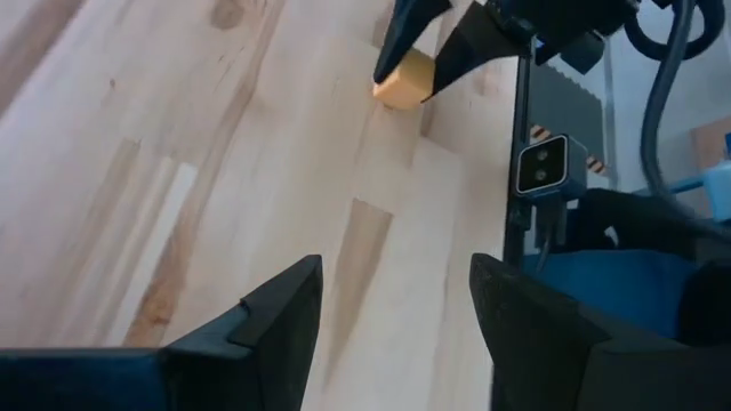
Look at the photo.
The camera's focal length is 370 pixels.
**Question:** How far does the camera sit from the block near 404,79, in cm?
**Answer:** ~24.4 cm

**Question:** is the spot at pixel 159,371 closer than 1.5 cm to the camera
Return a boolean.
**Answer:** false

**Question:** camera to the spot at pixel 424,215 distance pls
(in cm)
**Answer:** ~27.0 cm

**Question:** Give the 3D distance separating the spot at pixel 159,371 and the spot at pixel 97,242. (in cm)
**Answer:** ~18.2 cm

